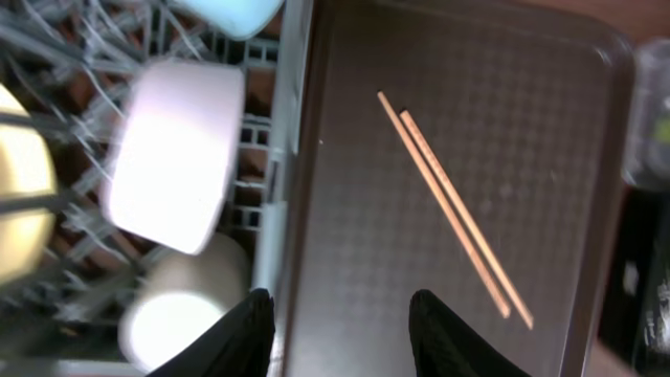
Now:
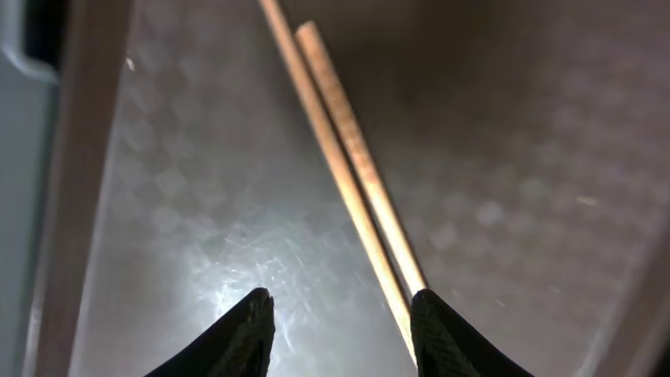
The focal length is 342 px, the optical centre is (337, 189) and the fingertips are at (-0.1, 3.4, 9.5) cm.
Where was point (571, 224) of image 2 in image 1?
[548, 190]
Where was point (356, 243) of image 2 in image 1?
[442, 216]
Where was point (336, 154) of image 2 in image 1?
[426, 170]
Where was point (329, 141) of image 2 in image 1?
[422, 164]
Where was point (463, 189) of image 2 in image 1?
[490, 178]
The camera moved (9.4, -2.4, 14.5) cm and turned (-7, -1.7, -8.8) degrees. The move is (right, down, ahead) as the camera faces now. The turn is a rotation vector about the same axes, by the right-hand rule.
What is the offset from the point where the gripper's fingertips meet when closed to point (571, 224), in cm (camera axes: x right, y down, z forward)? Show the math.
Same point in image 1: (548, 190)
Lens distortion: small
Corrected for the turn = (548, 190) rotated by (7, 1.7, 8.8) degrees = (563, 182)
Disparity in y = 182 - 224 = -42 px
Pixels from centre = 182 - 189 = -7 px
Depth = (focal length × move down - pixels from centre × move ahead) / disparity = (342 × (-2.4) - (-7) × 14.5) / (-42) = (-820.8 - (-101.5)) / (-42) = -719.3 / (-42) = 17.1 cm
Right of the camera = (x - centre x) × depth / focal length = (571 - 337) × 17.1 / 342 = 11.7 cm
Down from the camera = (y - centre y) × depth / focal length = (224 - 189) × 17.1 / 342 = 1.8 cm
Offset = (right, down, depth) - fingertips = (11.7, 1.8, 17.1) - (-0.1, 3.4, 9.5) = (11.8, -1.6, 7.6) cm
Is that point where the fingertips would close? no
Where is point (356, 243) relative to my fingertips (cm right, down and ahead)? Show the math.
Same point in image 1: (442, 216)
Lens distortion: small
Corrected for the turn = (442, 216) rotated by (7, 1.7, 8.8) degrees = (450, 191)
Disparity in x = 450 - 356 = 94 px
Pixels from centre = 450 - 337 = 113 px
Depth = (focal length × move right - pixels from centre × move ahead) / disparity = (342 × 9.4 - 113 × 14.5) / 94 = (3214.8 - 1638.5) / 94 = 1576.3 / 94 = 16.8 cm
Right of the camera = (x - centre x) × depth / focal length = (356 - 337) × 16.8 / 342 = 0.9 cm
Down from the camera = (y - centre y) × depth / focal length = (243 - 189) × 16.8 / 342 = 2.7 cm
Offset = (right, down, depth) - fingertips = (0.9, 2.7, 16.8) - (-0.1, 3.4, 9.5) = (1.0, -0.7, 7.3) cm
Is that point where the fingertips would close? no
